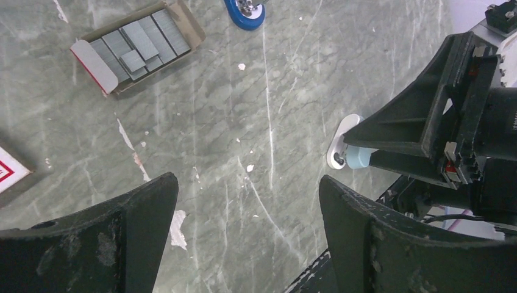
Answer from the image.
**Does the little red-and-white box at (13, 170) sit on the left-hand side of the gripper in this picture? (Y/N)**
Y

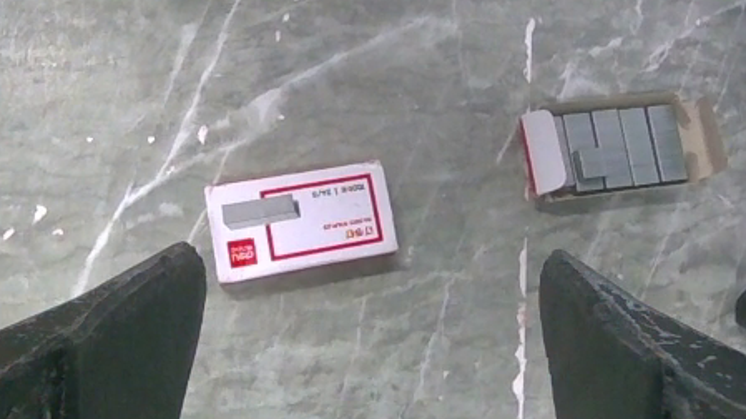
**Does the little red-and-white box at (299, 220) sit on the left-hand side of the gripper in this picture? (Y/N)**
Y

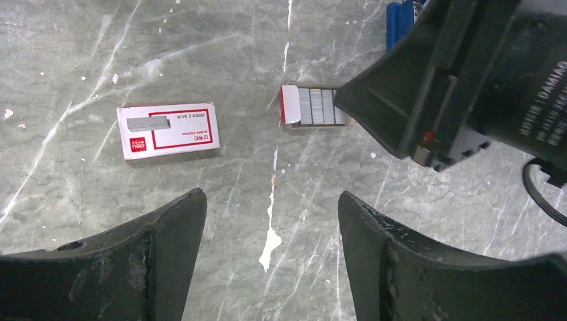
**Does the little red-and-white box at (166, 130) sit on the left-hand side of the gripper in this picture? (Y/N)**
Y

